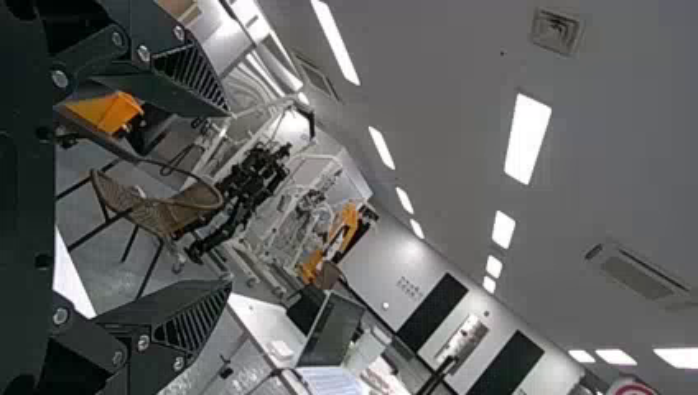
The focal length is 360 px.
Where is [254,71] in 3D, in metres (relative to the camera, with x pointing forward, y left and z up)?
(5.137, 1.445, 1.792)

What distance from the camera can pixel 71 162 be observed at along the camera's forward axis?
9.665 feet

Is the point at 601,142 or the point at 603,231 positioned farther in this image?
the point at 603,231

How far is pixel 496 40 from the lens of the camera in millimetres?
2413

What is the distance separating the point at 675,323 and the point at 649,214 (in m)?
1.906

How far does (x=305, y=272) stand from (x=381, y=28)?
4436 millimetres

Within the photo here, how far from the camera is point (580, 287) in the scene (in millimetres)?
4663

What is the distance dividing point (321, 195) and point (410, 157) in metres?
1.665

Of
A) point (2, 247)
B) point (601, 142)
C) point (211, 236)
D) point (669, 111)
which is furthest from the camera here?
point (211, 236)

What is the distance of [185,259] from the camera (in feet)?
9.726

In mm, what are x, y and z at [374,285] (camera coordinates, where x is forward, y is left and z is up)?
(7357, -409, -1849)

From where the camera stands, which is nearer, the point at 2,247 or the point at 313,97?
the point at 2,247

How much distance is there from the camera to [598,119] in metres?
2.325

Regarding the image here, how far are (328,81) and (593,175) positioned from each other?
3747 mm

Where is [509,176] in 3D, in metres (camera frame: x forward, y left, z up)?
(3.780, -1.641, 0.200)

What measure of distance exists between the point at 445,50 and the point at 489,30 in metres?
0.550

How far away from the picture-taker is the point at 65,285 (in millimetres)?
485

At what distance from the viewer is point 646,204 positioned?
2.630m

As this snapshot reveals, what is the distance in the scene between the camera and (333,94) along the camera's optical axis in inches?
219.83

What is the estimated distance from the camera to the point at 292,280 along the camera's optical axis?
5.399m

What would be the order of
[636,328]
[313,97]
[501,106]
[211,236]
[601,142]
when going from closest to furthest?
[601,142] → [501,106] → [211,236] → [636,328] → [313,97]

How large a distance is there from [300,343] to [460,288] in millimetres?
6971

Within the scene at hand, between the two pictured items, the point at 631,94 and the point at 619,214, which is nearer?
the point at 631,94
